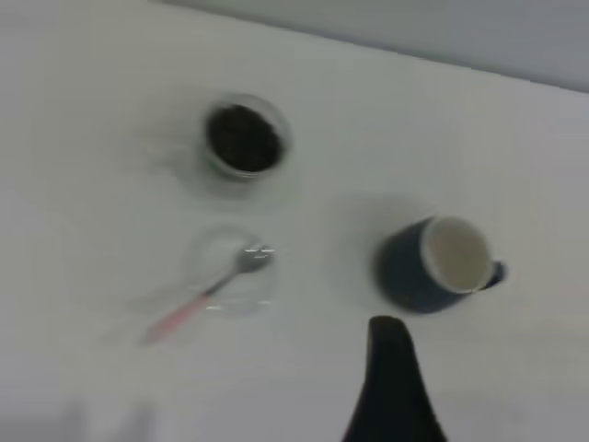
Of pixel column 532, row 354 and pixel column 310, row 349, the one with the larger depth is pixel column 532, row 354.
From the viewpoint of this photo, pixel column 121, row 49 is 597 millimeters away.
The camera is separated from pixel column 559, row 335 by 665 millimeters.
Pixel column 446, row 145 appears at a camera distance of 709 millimeters.
Pixel column 277, row 325 is at a depth of 547 millimeters.
From the lens, pixel column 409, row 71 is about 732 millimeters away.
Between pixel column 409, row 71 and pixel column 559, row 335, the distance is 372 millimeters.
